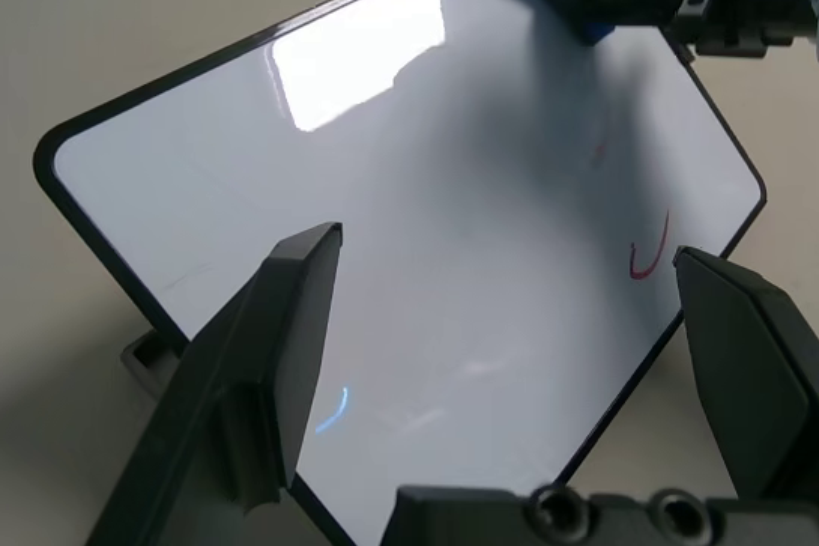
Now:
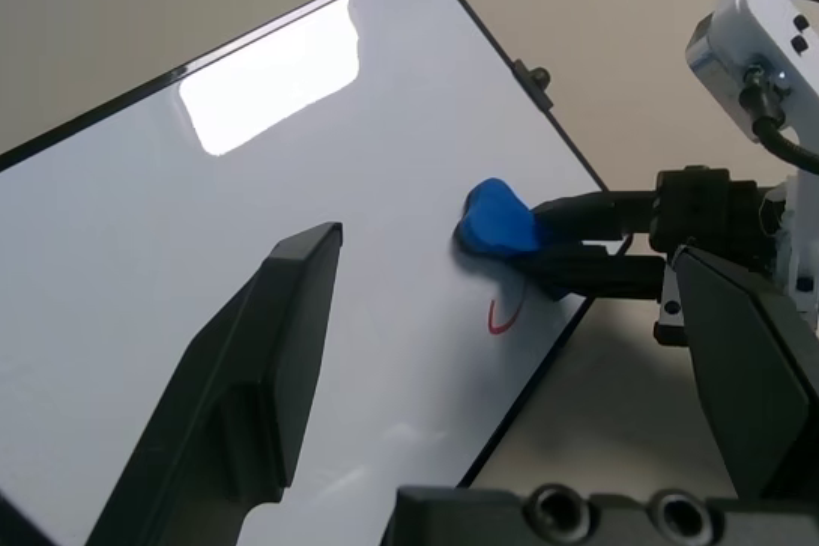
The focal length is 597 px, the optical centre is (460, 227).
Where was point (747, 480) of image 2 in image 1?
on the gripper
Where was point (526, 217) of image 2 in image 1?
moved
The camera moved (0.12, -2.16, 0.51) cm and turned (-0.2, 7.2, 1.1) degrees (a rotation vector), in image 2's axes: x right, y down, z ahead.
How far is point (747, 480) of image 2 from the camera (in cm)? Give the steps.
Match in image 1: it moves with the camera, so can't triangulate
Estimated depth ~ 9.1 cm
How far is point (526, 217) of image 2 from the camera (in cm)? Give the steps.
Match in image 1: it moved, so can't triangulate
Estimated depth ~ 32.0 cm
